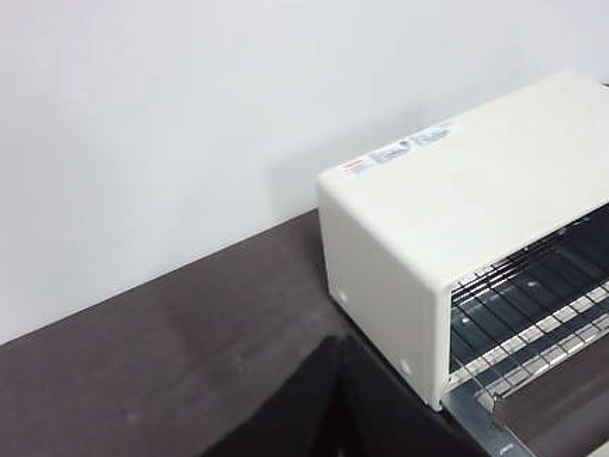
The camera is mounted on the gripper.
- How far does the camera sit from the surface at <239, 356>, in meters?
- About 0.75m.
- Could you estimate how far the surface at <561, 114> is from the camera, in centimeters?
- About 68cm from the camera.
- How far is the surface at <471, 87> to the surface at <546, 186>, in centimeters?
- roughly 42cm
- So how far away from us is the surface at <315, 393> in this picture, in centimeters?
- Looks like 10cm.
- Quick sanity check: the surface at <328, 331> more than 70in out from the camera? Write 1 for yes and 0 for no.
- 0
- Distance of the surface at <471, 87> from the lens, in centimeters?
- The depth is 97cm.
